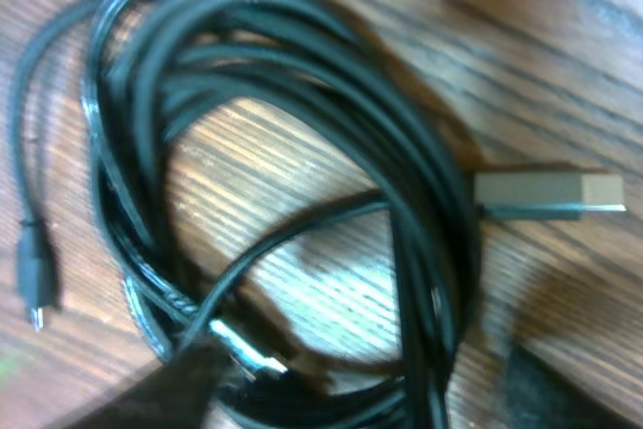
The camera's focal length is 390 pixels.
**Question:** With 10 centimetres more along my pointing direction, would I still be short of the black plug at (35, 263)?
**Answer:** no

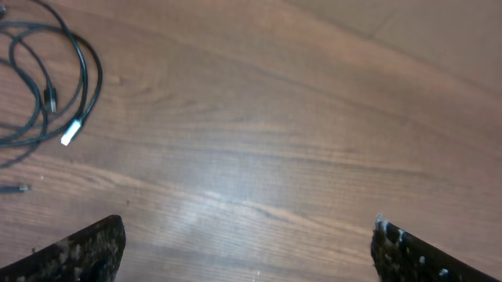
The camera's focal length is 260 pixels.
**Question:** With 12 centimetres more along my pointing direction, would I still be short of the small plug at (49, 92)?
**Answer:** yes

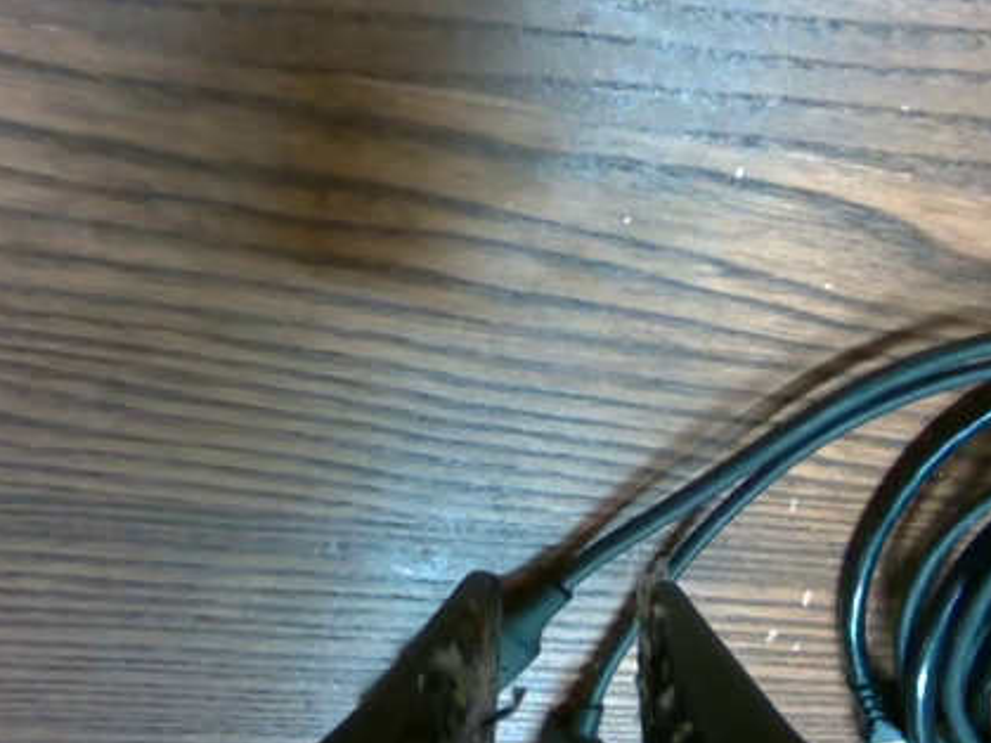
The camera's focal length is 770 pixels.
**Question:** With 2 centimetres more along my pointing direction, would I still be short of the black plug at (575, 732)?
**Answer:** yes

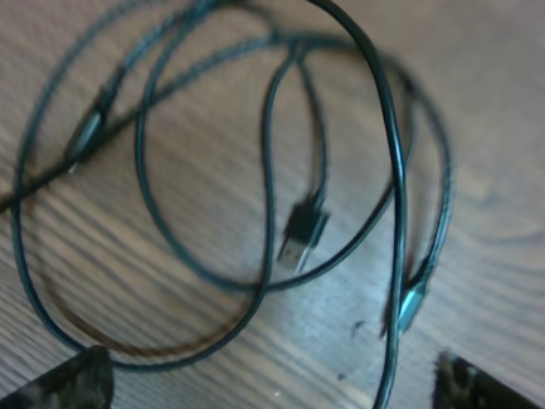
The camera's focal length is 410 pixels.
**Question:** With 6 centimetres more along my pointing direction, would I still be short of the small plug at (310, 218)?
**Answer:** yes

